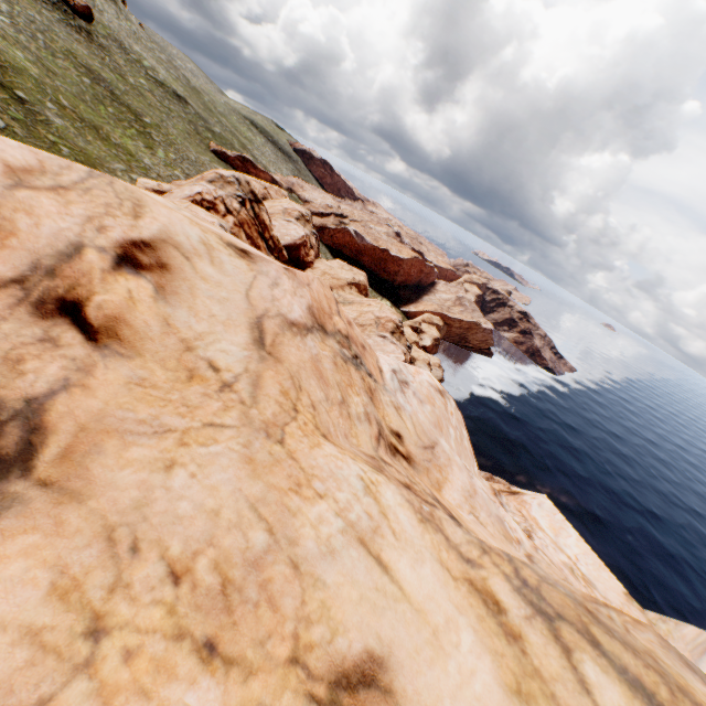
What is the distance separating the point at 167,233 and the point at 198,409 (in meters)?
3.70

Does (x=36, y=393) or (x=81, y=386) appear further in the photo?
(x=81, y=386)

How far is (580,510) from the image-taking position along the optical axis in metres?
52.2

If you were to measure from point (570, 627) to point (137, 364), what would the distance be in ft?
24.7

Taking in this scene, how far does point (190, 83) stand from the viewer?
252 ft

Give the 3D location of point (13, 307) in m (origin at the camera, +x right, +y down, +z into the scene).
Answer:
(-4.04, -0.55, 4.21)

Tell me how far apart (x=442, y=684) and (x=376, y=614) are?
102 centimetres

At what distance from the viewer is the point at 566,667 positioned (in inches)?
190

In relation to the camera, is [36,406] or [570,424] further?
[570,424]

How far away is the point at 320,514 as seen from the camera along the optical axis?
5.01 metres

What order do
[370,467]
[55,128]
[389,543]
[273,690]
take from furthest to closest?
[55,128] → [370,467] → [389,543] → [273,690]

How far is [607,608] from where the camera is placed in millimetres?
6379

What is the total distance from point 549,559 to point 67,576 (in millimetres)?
13419

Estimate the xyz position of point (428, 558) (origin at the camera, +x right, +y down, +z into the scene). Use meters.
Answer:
(1.19, 3.25, 5.58)

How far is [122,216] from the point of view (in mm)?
6137

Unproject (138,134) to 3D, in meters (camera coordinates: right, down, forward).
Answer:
(-28.02, -28.59, 46.09)

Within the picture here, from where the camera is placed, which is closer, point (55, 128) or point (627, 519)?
point (55, 128)

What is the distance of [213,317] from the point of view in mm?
6301

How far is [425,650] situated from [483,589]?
1735 millimetres

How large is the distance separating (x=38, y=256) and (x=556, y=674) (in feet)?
29.3

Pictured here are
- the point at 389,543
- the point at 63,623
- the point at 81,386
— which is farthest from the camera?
the point at 389,543

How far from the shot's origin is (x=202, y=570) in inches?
141

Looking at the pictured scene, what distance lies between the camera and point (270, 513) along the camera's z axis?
4.56m
